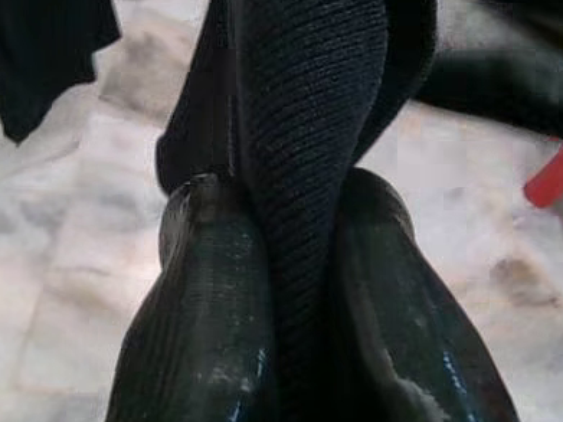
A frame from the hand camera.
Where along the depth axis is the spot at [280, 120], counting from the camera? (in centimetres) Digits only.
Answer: 7
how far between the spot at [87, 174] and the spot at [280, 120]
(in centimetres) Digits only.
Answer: 103
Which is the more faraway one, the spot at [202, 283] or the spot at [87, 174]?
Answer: spot at [87, 174]
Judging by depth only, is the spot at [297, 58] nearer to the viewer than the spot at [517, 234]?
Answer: Yes
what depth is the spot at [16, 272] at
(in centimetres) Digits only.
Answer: 92
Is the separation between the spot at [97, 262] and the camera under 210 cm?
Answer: Yes
